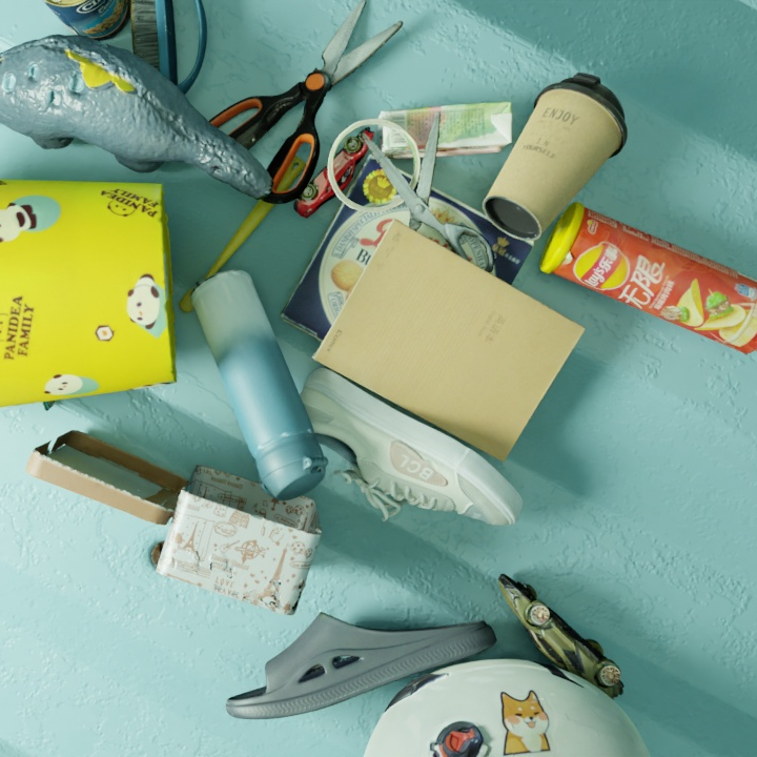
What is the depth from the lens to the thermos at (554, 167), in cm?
89.0
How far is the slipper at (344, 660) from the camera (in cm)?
93.9
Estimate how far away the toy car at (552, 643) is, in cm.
93.8
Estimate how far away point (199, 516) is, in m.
0.853
